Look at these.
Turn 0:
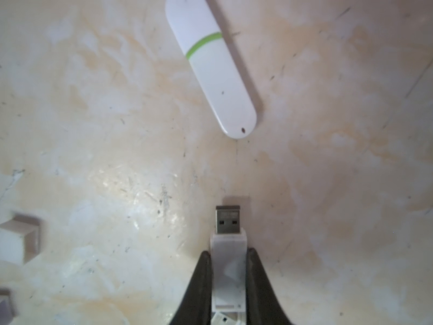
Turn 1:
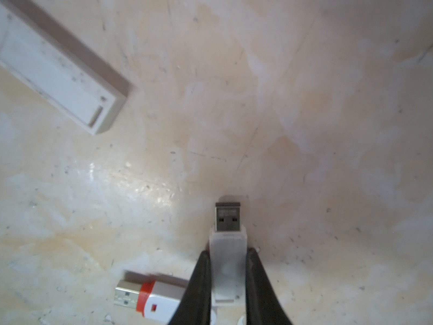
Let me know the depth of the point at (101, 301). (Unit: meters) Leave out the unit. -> 0.112
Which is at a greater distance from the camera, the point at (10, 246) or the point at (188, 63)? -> point at (10, 246)
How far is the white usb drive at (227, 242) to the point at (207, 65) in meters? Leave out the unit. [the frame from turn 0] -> 0.077
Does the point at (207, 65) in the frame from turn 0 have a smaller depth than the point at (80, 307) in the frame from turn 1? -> Yes
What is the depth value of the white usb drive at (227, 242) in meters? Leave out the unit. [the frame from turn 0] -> 0.092
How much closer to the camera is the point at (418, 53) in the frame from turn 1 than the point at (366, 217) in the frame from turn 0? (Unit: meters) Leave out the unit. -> 0.023
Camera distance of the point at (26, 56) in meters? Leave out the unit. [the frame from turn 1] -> 0.070
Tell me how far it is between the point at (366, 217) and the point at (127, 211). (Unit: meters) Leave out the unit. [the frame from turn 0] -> 0.123
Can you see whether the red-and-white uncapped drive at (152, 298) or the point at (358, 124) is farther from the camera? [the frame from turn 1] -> red-and-white uncapped drive at (152, 298)
